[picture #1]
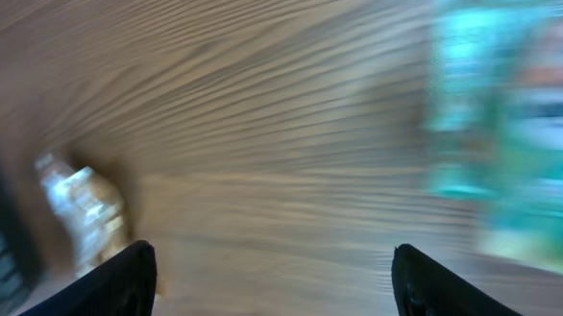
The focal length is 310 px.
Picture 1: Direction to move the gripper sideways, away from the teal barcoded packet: left.
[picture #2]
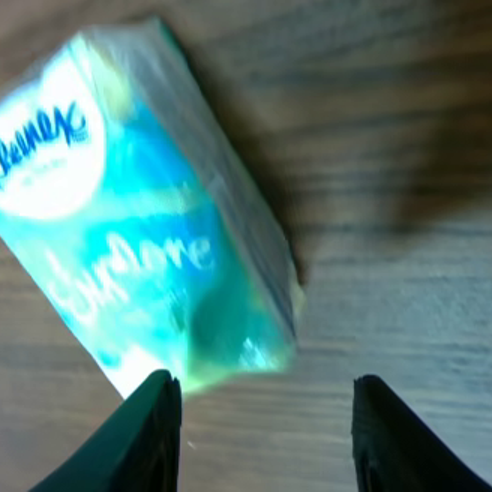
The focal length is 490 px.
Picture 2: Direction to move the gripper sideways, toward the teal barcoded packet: left.
